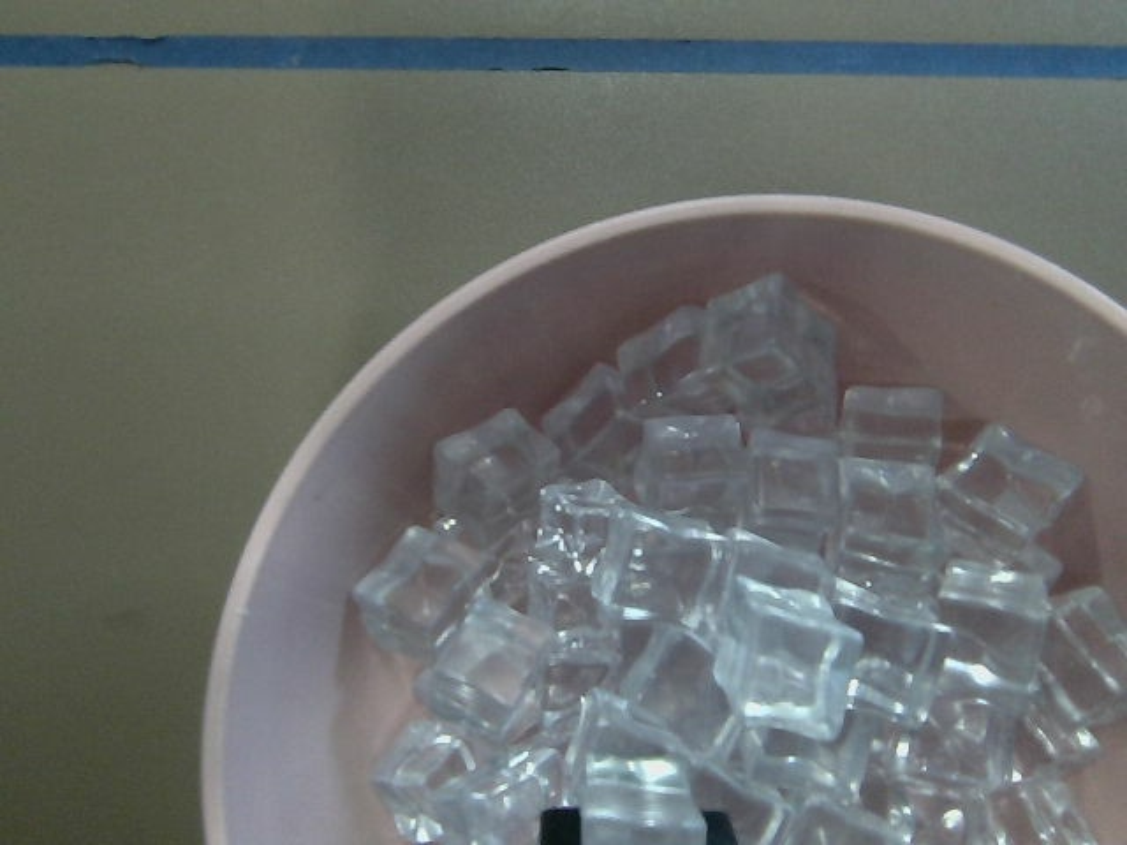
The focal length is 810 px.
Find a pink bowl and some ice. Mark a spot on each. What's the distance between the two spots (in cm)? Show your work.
Pink bowl: at (941, 303), depth ≈ 16.4 cm
Ice: at (412, 597), depth ≈ 18.7 cm
Offset across the image ≈ 12.8 cm
Depth offset = 18.7 - 16.4 = 2.3 cm
Total distance = sqrt(offset across the image^2 + depth offset^2) = sqrt(12.8^2 + 2.3^2) = 13.0 cm
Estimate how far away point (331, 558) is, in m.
0.171
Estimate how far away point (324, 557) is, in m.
0.167
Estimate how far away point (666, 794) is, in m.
0.152
